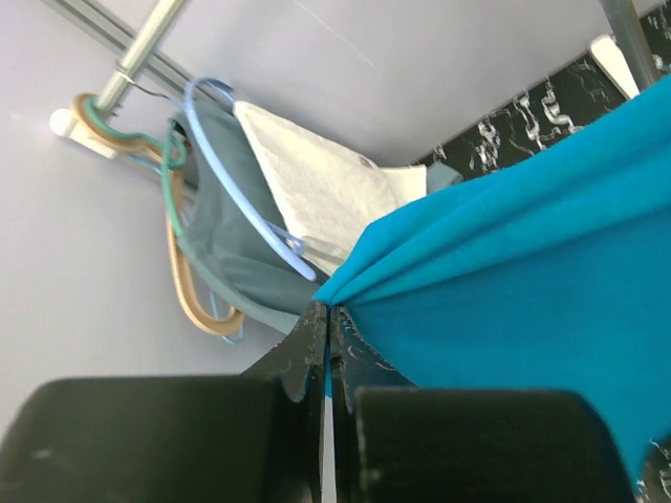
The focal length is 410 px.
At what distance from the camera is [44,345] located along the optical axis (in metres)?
0.338

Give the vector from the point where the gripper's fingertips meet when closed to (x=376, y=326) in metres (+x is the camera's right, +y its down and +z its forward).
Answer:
(0.017, 0.007, 0.003)

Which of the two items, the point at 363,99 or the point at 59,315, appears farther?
the point at 363,99

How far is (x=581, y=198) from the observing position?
14.5 centimetres

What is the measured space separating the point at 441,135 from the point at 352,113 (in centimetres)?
19.4

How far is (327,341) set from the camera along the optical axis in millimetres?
104

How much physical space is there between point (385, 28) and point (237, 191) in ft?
1.267

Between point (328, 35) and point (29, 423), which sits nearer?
point (29, 423)

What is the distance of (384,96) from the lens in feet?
2.298

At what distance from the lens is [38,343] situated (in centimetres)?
33.5

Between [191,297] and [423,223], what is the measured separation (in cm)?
30.6

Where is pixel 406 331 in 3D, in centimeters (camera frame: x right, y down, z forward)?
(2.6, 2.9, 15.6)

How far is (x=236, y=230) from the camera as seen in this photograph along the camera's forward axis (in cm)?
47.0

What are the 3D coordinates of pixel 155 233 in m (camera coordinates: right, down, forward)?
(-0.211, -0.026, 0.474)

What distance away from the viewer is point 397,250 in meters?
0.140

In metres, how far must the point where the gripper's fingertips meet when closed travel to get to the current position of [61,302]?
0.325

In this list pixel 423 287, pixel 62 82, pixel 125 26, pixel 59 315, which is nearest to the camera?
pixel 423 287

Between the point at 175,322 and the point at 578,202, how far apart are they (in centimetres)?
40.7

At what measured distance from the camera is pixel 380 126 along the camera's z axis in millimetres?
750

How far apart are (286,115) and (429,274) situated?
0.619m

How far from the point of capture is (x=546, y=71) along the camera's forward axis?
0.706 m

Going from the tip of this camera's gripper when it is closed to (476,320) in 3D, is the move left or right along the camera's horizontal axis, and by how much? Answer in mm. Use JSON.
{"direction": "right", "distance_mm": 57}

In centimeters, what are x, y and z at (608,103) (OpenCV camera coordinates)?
(41.5, -23.3, 61.7)

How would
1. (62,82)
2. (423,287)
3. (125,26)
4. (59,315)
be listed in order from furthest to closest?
1. (125,26)
2. (62,82)
3. (59,315)
4. (423,287)

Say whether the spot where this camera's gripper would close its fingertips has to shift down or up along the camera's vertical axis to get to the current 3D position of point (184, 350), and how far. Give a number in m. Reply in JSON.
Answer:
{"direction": "down", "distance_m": 0.083}

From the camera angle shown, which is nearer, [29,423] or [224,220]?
[29,423]

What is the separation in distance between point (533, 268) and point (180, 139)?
0.460m
